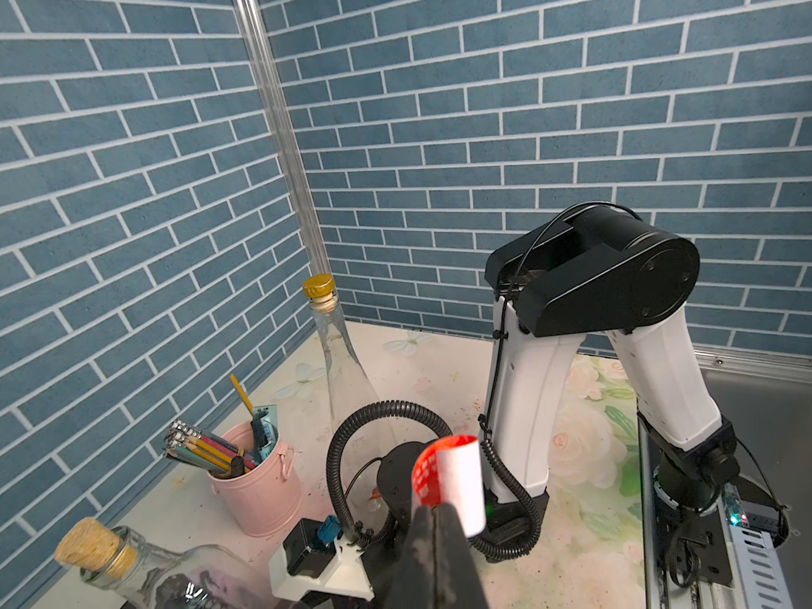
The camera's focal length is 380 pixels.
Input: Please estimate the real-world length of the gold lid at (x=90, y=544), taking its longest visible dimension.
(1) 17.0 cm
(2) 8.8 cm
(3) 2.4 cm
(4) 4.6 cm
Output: 4
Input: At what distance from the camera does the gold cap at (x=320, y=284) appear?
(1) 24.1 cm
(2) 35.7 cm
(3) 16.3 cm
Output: 2
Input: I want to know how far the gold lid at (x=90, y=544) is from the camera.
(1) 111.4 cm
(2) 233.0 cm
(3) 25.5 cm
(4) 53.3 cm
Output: 3
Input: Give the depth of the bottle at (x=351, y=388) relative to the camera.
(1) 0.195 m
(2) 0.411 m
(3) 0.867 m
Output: 2
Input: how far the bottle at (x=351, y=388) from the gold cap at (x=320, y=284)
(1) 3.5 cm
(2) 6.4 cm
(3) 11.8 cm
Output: 3
